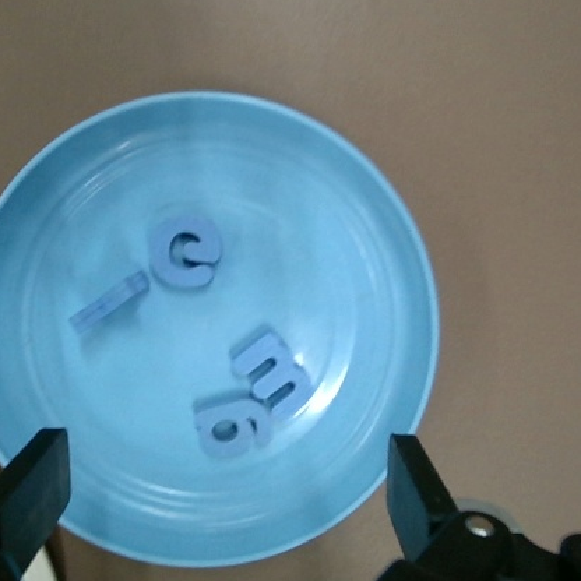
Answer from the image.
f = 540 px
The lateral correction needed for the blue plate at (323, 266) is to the right.
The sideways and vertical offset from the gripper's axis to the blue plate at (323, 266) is 37 millimetres right and 50 millimetres up.
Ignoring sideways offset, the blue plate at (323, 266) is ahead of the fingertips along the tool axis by 84 millimetres.
